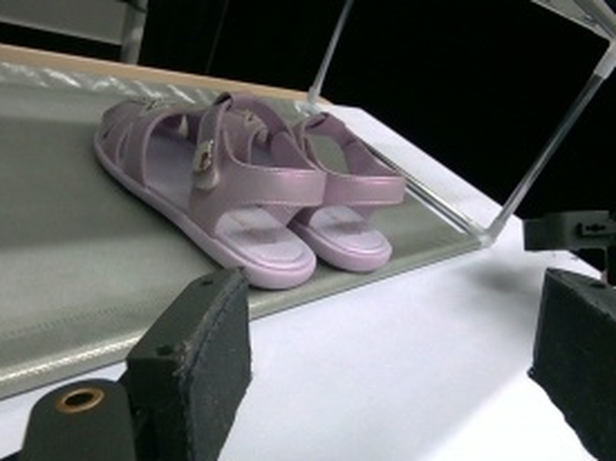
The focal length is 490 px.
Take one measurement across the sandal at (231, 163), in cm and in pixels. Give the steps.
True size ≈ 8.2 cm
Edges: (181, 227), (274, 112)
Apparent size = sqrt((274 - 181)^2 + (227 - 112)^2) = 148 px
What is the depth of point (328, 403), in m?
0.211
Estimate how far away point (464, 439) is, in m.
0.229
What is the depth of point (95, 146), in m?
0.283
